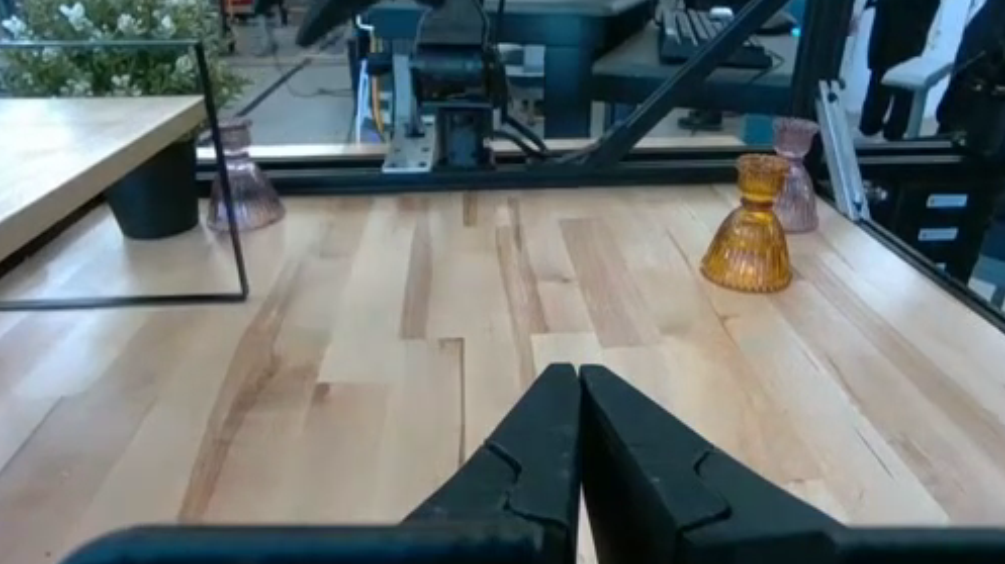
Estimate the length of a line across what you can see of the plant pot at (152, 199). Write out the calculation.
True span ≈ 7.5 cm
Opposite edges: (116, 219), (195, 179)
Span in pixels = √((195 − 116)² + (219 − 179)²) = 89 px
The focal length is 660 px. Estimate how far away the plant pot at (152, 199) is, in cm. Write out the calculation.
Distance from the camera = focal length × true span / span in pixels = 660 × 7.5 / 89 = 55.6 cm
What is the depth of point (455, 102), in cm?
65.6
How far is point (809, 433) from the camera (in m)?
0.351
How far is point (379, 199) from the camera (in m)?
0.657
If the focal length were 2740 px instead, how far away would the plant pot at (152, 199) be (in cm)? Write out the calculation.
Distance from the camera = focal length × true span / span in pixels = 2740 × 7.5 / 89 = 230.9 cm
